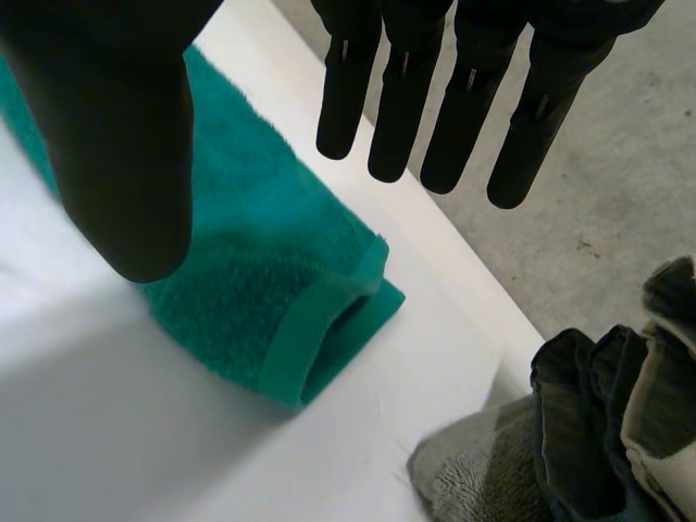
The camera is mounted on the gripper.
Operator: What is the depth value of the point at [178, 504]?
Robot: That's 14.1 cm.
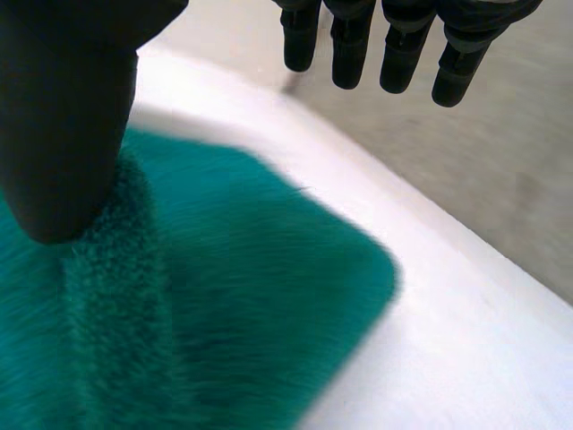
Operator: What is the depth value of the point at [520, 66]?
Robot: That's 56.1 cm.
